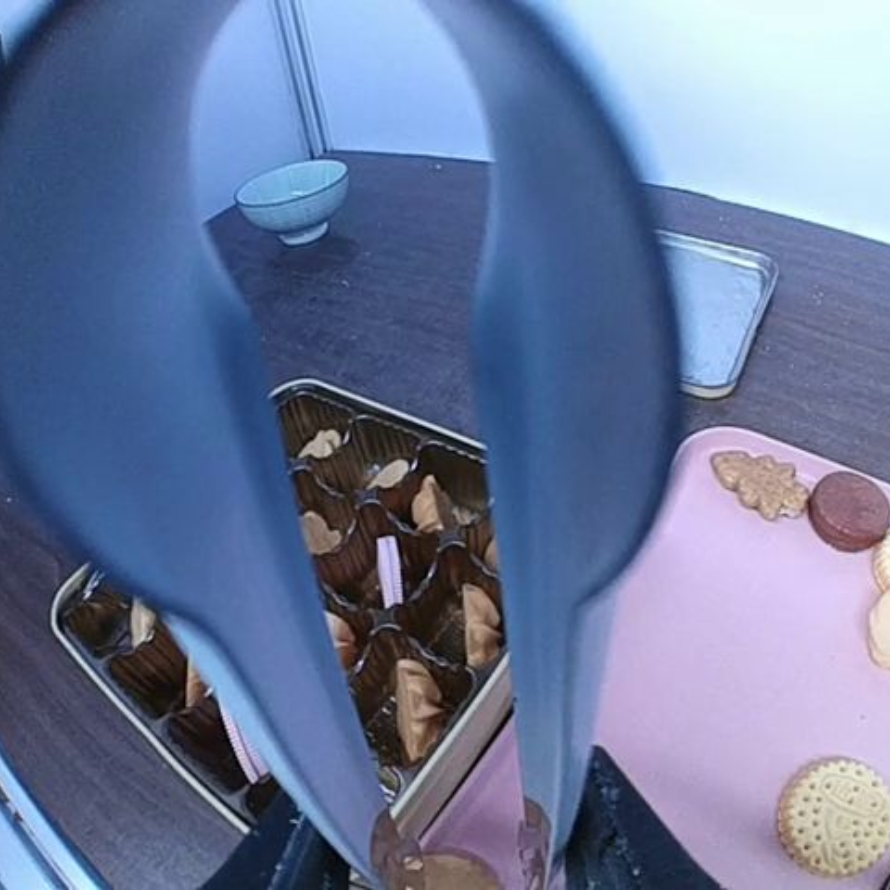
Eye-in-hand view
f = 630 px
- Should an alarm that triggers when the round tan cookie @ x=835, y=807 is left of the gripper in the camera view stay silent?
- Yes
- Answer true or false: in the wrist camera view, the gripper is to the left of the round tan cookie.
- True
